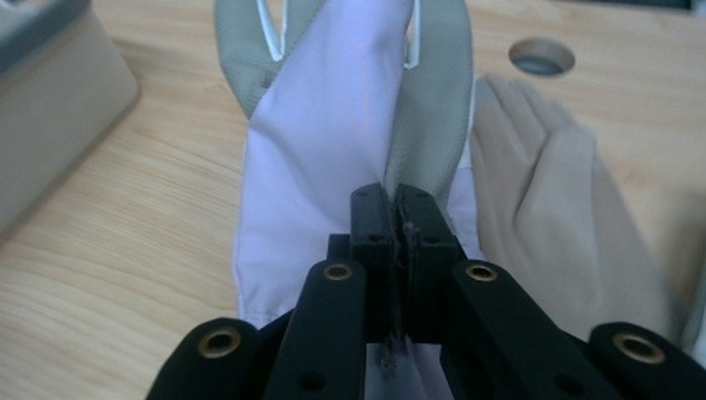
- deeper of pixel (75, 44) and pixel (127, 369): Pixel (75, 44)
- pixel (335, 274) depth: 7.0 centimeters
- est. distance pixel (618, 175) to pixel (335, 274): 22.7 centimeters
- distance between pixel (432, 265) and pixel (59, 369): 21.6 centimeters
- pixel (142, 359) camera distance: 18.6 centimeters
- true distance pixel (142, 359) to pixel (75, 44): 20.1 centimeters
